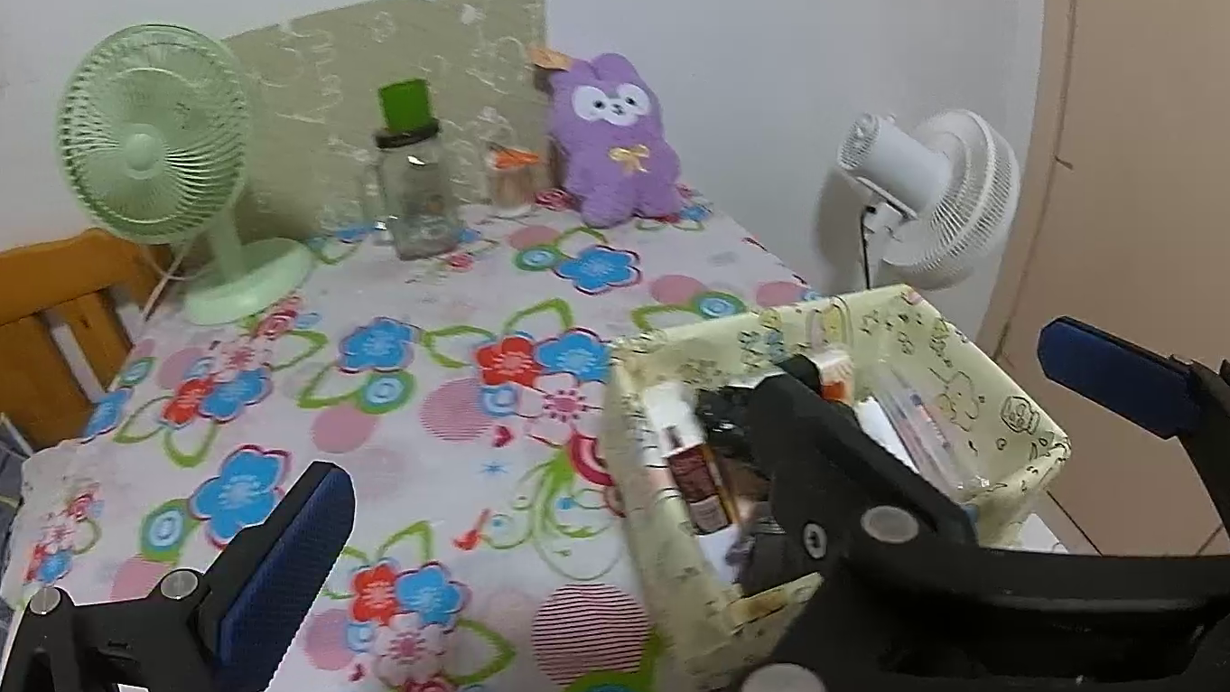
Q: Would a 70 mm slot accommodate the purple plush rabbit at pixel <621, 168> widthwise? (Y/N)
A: N.
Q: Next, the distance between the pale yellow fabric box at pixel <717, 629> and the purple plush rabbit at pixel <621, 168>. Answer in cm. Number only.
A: 51.7
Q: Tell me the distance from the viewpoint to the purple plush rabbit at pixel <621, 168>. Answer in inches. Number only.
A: 23.6
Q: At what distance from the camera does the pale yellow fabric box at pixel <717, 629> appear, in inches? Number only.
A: 6.0
